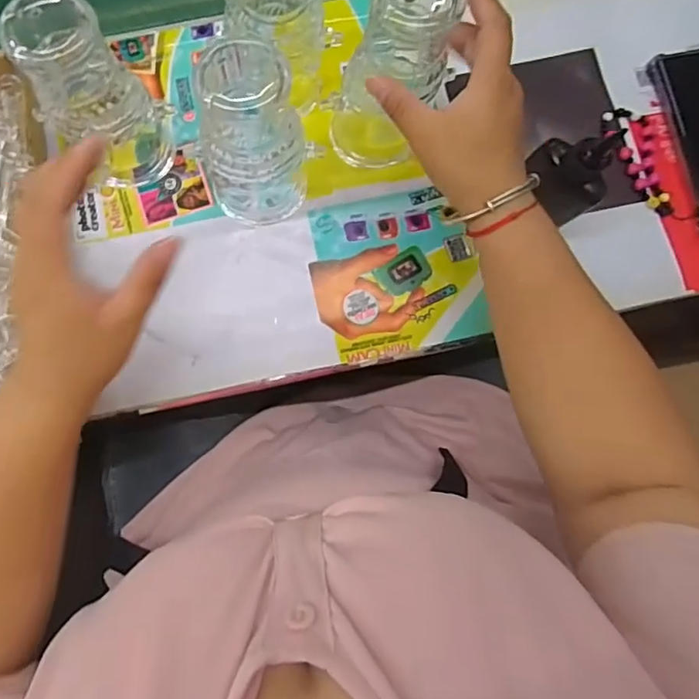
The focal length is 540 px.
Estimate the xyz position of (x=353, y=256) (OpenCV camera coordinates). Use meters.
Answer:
(0.000, -0.081, 0.453)

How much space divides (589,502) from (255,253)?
0.959 ft

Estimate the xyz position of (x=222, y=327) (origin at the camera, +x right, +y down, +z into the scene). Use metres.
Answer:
(-0.109, -0.021, 0.442)

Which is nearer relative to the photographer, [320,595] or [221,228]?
[320,595]

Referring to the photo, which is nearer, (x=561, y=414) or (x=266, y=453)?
(x=561, y=414)

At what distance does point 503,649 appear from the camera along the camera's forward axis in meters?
0.25

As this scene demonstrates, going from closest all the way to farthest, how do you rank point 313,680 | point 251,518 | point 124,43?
point 313,680
point 251,518
point 124,43

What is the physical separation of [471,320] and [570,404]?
113 millimetres

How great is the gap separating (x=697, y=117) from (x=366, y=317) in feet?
1.11

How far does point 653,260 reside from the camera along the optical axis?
482 millimetres

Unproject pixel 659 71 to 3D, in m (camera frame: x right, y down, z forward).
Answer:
(0.268, -0.248, 0.483)

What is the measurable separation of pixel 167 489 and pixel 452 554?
301 mm

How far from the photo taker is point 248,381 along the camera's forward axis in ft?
1.46

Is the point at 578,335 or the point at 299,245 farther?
the point at 299,245

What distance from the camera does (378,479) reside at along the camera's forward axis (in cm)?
41.6

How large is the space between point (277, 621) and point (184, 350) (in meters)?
0.24

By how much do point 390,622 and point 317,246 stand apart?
28.1 cm

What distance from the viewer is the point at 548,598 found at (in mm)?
278

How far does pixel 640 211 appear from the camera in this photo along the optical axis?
0.48 metres

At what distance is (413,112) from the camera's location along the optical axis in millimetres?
334

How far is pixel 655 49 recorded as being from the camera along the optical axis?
48.5 cm

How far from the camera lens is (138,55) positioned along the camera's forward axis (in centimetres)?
43.7

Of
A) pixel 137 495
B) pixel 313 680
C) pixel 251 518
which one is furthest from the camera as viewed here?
pixel 137 495
